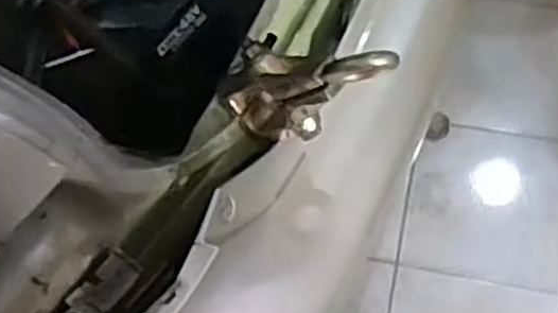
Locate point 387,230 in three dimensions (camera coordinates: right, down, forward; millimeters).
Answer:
(215, 147, 1532)

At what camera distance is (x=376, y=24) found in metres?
0.926

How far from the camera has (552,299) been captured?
1.449 metres

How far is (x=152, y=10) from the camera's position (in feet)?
3.765

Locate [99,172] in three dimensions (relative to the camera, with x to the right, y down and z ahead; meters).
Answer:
(-0.141, 0.013, 0.620)

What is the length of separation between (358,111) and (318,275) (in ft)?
0.601

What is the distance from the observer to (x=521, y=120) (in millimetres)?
1654

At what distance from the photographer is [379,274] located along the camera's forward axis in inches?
59.11

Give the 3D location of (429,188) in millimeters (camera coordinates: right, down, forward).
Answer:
(303, 64, 1564)

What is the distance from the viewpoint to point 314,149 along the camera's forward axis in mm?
842

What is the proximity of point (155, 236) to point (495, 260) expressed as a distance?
2.959 ft

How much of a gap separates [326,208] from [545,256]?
0.822m

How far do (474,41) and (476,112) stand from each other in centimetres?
17.5

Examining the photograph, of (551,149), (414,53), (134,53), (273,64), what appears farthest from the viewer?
(551,149)

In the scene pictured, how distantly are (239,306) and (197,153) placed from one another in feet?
0.516

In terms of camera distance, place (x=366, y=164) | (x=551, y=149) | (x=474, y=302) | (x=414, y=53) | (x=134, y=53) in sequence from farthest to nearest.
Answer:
(x=551, y=149)
(x=474, y=302)
(x=134, y=53)
(x=414, y=53)
(x=366, y=164)

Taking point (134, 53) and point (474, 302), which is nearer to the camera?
point (134, 53)

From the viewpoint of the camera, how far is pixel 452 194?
1563mm

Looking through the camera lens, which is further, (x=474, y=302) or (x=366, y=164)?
(x=474, y=302)

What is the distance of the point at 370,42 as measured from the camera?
91.8 centimetres

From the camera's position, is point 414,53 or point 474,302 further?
point 474,302

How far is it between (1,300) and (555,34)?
144.0 centimetres

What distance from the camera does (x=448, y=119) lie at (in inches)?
65.20
